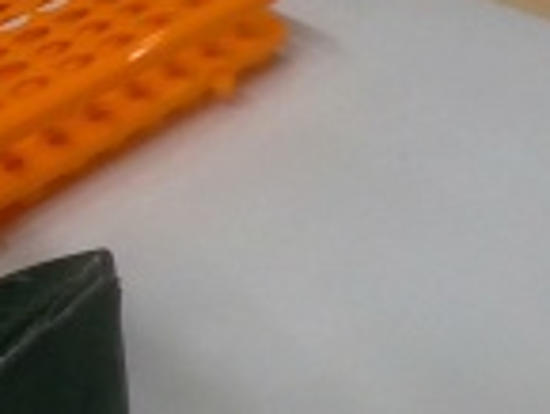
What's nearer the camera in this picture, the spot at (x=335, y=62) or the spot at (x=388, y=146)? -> The spot at (x=388, y=146).
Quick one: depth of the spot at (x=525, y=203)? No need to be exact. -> 329 mm.
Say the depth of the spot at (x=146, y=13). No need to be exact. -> 421 mm.
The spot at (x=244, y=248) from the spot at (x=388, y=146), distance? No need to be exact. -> 84 mm.
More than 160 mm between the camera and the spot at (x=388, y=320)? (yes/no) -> Yes.
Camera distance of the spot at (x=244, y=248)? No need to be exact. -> 350 mm.
